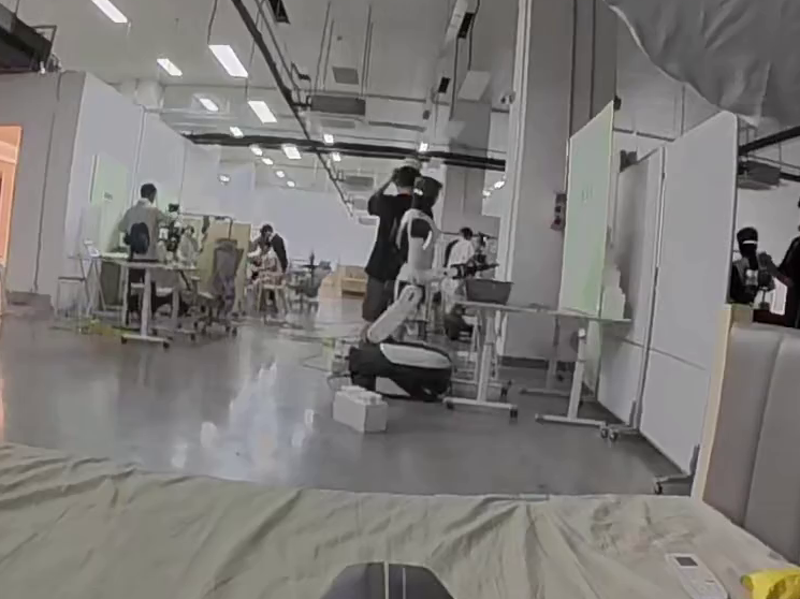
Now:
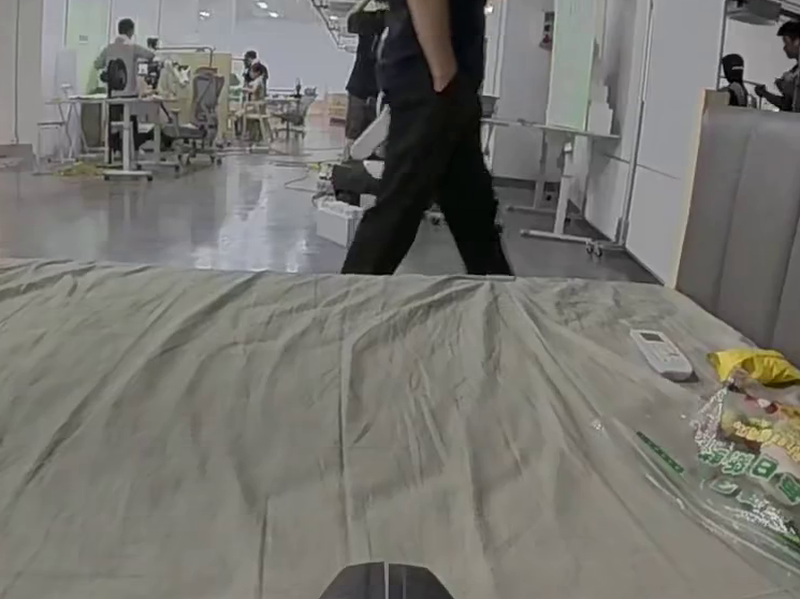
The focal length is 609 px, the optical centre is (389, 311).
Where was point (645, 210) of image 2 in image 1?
[659, 394]
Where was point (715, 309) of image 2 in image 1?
[743, 522]
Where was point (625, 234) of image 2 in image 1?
[639, 417]
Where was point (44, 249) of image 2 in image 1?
[62, 419]
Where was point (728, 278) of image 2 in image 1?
[755, 492]
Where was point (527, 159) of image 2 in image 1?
[540, 341]
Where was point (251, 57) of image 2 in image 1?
[269, 230]
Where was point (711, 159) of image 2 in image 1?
[738, 377]
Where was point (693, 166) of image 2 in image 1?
[719, 381]
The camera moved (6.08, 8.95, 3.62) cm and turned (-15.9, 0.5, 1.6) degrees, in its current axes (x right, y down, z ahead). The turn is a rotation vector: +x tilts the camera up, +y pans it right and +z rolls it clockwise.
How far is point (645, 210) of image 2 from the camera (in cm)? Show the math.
In image 1: (659, 394)
Lens distortion: too large to triangulate
Depth ≈ 315.3 cm
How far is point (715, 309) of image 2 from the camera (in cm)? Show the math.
In image 1: (743, 522)
Lens distortion: too large to triangulate
Depth ≈ 92.4 cm
